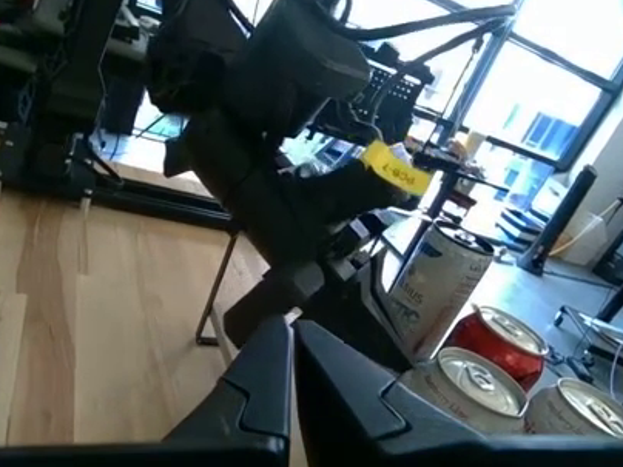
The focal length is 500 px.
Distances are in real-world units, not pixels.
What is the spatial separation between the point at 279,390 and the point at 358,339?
25.7 centimetres

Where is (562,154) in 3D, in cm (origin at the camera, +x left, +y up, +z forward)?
(-241.1, 75.8, 517.6)

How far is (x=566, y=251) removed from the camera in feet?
17.29

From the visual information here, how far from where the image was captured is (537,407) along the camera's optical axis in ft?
1.06

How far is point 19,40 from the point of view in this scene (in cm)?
93.3

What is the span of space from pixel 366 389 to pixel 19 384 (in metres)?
0.37

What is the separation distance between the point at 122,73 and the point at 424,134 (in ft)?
8.32

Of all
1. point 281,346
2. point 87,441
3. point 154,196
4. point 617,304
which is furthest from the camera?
point 617,304

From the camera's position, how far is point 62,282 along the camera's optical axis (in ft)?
1.55

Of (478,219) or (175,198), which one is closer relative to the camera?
(175,198)

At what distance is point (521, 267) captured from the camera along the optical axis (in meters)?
4.66

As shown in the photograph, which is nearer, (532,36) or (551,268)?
(532,36)

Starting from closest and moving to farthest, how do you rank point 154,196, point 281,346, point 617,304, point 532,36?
point 281,346 → point 154,196 → point 617,304 → point 532,36

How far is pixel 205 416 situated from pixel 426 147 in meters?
3.08

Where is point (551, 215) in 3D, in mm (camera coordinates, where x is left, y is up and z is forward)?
(-2159, 162, 4816)

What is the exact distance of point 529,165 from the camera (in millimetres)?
5128

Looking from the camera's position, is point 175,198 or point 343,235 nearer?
point 343,235

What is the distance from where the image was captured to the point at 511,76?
4.64m

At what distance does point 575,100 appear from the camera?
4.96 metres

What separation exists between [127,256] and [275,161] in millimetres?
327

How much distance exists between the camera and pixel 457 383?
28.5 cm

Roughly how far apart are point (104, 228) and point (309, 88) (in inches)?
16.71

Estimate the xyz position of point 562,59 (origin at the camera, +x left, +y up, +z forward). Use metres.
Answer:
(-2.178, 1.527, 4.703)
